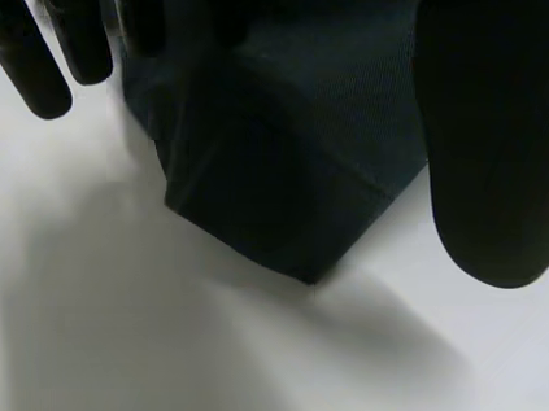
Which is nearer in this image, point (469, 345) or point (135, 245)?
point (469, 345)

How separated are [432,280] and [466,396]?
1.37 inches

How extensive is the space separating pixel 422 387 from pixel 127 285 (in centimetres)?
9.0

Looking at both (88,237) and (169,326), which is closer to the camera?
(169,326)

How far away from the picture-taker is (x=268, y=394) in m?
0.126

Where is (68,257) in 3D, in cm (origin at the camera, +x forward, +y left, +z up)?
(17.1, 7.2, -1.8)

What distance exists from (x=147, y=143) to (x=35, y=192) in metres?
0.052

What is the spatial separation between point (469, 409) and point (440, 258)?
46 millimetres

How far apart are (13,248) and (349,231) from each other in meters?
0.121

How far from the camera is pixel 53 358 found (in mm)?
140

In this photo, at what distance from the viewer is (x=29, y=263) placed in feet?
0.560

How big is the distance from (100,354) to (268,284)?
0.052 metres

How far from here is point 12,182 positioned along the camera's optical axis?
212mm

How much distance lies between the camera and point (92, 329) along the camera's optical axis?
0.479 feet

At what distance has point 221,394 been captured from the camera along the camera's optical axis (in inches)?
5.01

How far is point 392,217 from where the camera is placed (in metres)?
0.169

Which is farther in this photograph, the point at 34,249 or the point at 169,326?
the point at 34,249

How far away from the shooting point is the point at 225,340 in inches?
5.48

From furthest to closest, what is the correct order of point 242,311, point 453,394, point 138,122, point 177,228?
point 138,122 → point 177,228 → point 242,311 → point 453,394

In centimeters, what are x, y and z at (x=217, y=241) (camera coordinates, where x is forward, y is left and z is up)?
(16.9, 1.9, -1.2)

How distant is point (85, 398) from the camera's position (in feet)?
0.425

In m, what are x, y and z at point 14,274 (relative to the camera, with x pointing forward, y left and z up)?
(0.168, 0.089, -0.024)

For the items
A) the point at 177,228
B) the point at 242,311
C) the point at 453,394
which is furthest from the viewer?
the point at 177,228
